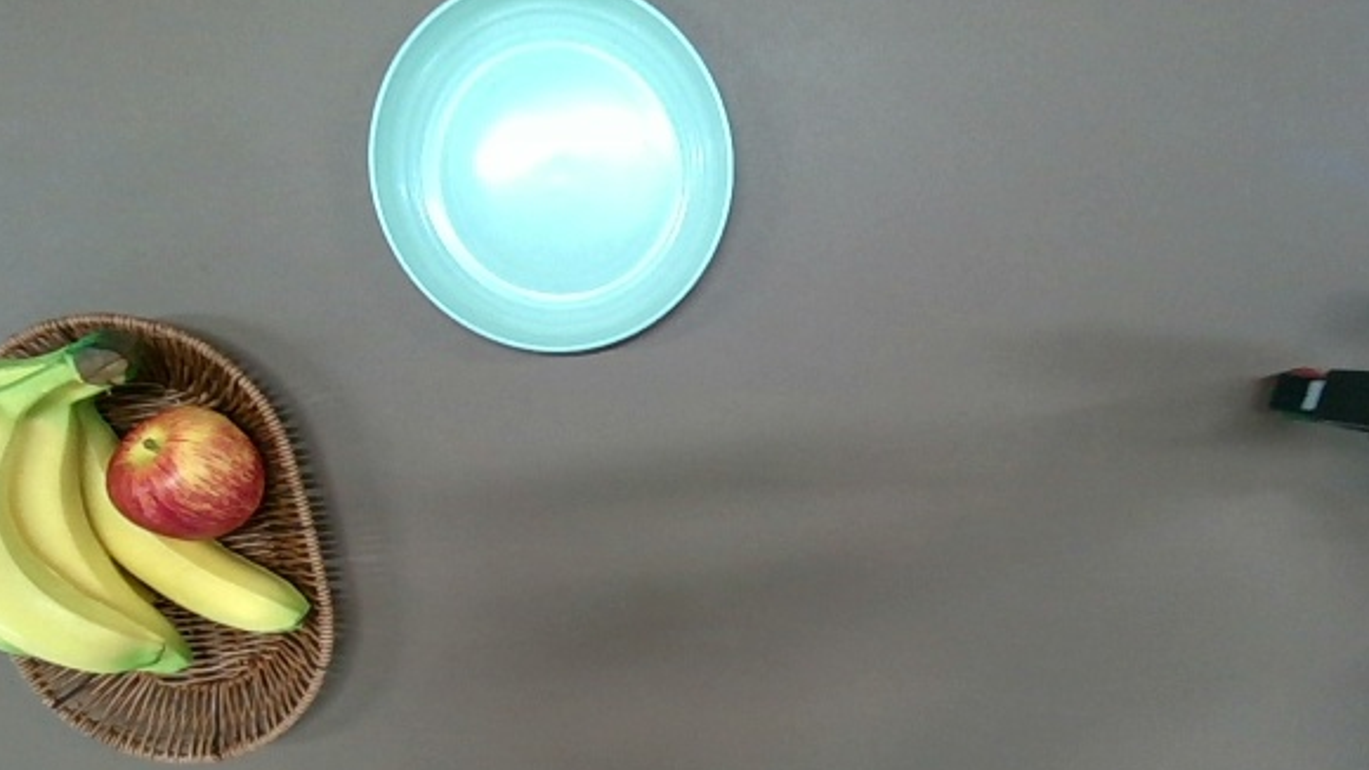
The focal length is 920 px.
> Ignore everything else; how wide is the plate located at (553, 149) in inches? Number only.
7.7
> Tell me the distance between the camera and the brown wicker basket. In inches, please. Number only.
23.0
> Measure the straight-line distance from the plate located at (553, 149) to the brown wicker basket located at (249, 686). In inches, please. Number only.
15.1
